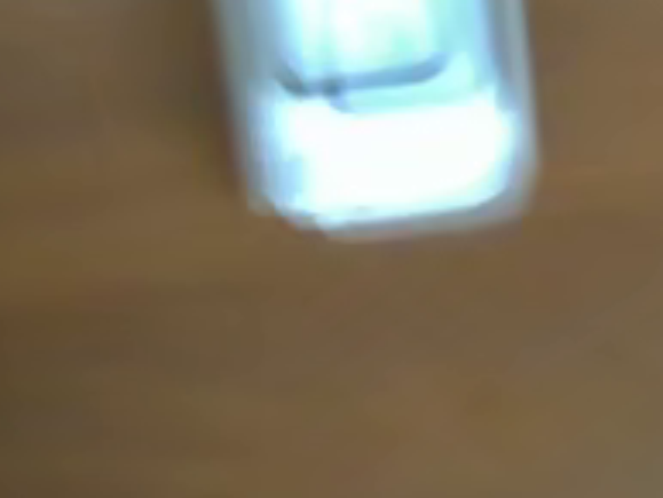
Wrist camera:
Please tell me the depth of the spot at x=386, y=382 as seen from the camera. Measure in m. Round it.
0.46 metres

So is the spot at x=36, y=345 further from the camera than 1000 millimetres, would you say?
no

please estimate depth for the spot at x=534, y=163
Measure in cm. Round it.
50 centimetres

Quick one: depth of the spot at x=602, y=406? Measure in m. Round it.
0.46 metres

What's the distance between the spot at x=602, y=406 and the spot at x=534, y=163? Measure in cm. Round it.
11 centimetres

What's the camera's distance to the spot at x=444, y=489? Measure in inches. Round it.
18 inches

